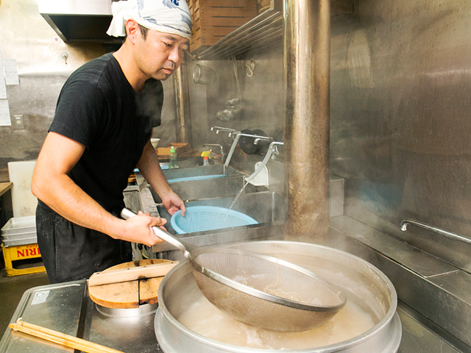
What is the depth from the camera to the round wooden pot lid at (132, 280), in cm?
102.1
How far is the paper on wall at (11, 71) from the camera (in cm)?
430.1
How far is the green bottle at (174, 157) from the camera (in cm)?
345.9
